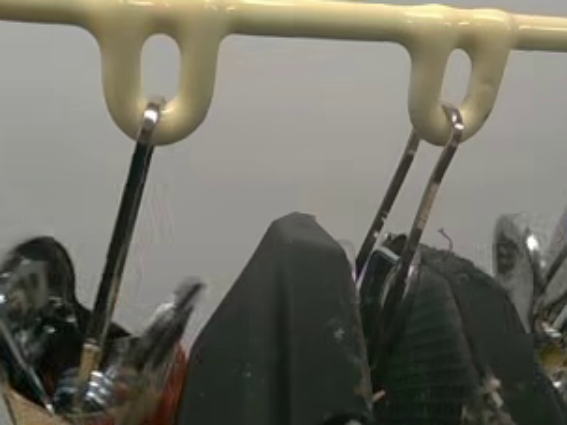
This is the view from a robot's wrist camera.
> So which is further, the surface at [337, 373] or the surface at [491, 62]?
the surface at [491, 62]
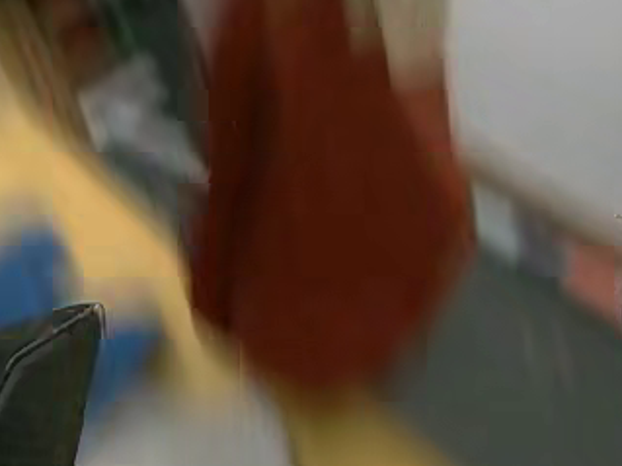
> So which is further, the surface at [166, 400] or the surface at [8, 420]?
the surface at [166, 400]
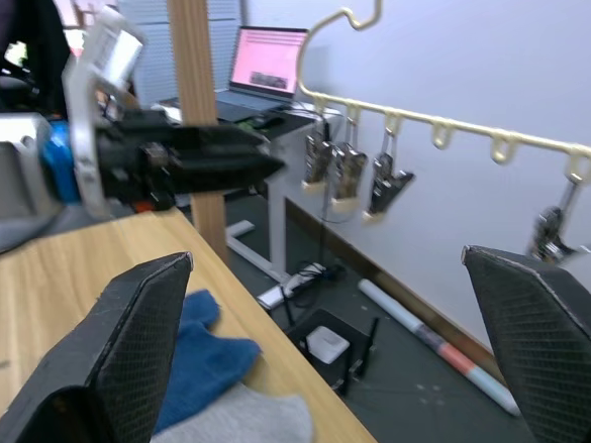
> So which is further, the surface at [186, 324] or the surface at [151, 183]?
the surface at [186, 324]
